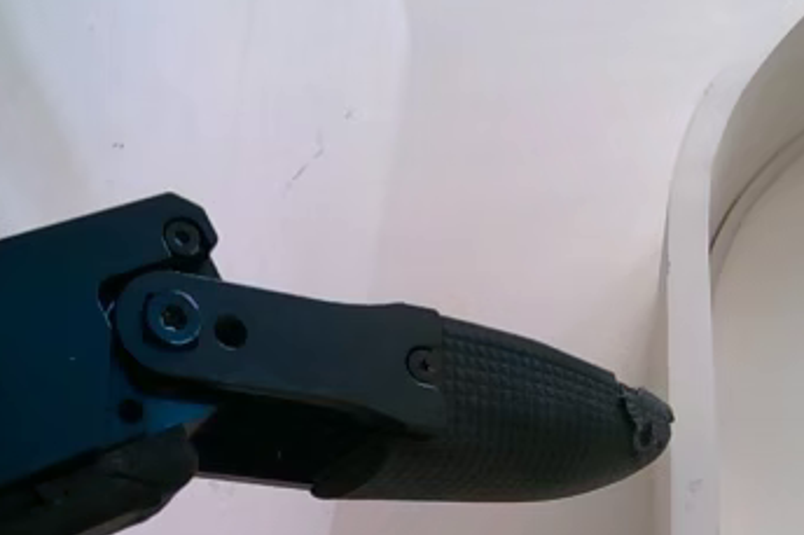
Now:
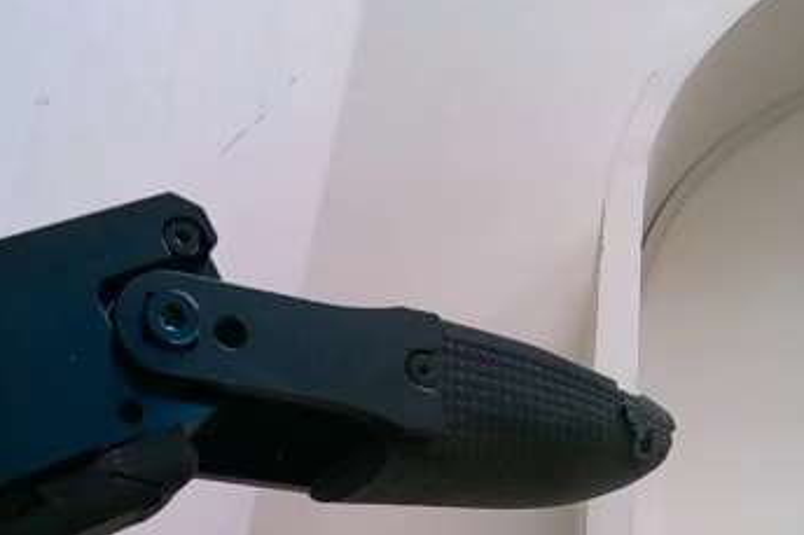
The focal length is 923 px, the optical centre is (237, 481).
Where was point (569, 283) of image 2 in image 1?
[634, 299]
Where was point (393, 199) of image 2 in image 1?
[450, 224]
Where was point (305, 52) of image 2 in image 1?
[358, 84]
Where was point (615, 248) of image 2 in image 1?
[681, 261]
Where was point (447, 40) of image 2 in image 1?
[496, 64]
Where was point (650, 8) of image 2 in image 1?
[703, 19]
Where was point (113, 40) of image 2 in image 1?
[179, 82]
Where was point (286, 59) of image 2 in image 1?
[340, 92]
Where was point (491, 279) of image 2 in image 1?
[554, 298]
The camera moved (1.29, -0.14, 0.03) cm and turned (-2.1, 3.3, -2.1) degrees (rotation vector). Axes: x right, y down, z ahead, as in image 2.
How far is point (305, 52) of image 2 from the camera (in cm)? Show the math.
Same point in image 1: (358, 84)
Lens distortion: small
Without the rotation = (358, 84) rotated by (2.1, -3.3, 2.1) degrees = (321, 50)
Shift in x = 321 - 305 = 16 px
Pixels from centre = 321 - 237 = 84 px
Depth = (focal length * move right - pixels from centre * move ahead) / shift = (923 * 1.29 - 84 * 0.03) / 16 = (1190.67 - 2.52) / 16 = 1188.15 / 16 = 74.3 cm
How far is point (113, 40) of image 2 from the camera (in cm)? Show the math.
Same point in image 1: (179, 82)
Lens distortion: small
Without the rotation = (179, 82) rotated by (2.1, -3.3, 2.1) degrees = (140, 36)
Shift in x = 140 - 113 = 27 px
Pixels from centre = 140 - 237 = -97 px
Depth = (focal length * move right - pixels from centre * move ahead) / shift = (923 * 1.29 - (-97) * 0.03) / 27 = (1190.67 - (-2.91)) / 27 = 1193.58 / 27 = 44.2 cm
